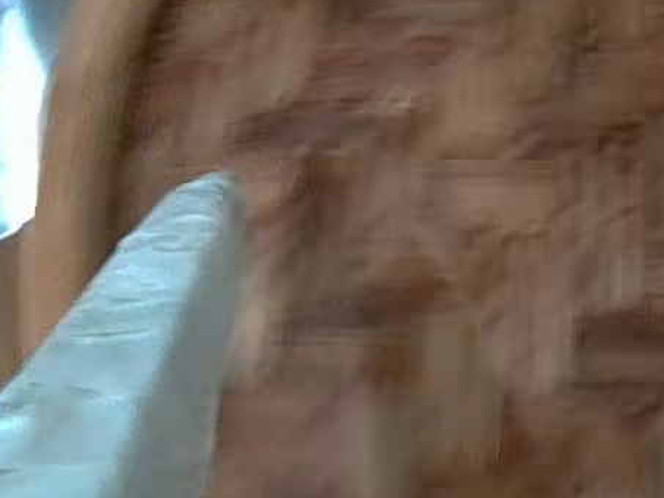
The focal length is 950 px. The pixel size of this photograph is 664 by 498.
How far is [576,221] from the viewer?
0.149 m

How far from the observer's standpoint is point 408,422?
14.4 cm

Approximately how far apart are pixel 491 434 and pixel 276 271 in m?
0.044

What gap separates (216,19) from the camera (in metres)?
0.173

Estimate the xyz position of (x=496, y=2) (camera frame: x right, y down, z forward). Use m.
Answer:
(0.029, -0.044, 0.165)

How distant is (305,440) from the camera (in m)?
0.147

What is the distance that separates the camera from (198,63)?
0.561 ft

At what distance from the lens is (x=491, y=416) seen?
0.142m

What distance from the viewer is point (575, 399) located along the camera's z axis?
5.55 inches

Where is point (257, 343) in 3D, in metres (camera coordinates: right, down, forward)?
(-0.011, 0.015, 0.153)

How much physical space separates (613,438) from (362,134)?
65mm

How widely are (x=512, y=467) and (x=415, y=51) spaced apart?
0.238 feet

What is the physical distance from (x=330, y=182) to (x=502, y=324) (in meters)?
0.037

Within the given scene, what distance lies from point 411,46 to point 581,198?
41 mm

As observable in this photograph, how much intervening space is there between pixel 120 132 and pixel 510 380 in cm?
7.9

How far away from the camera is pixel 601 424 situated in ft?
0.457

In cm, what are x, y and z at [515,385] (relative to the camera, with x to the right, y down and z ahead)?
(2.8, 2.1, 14.3)

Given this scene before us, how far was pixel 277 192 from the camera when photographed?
161 millimetres
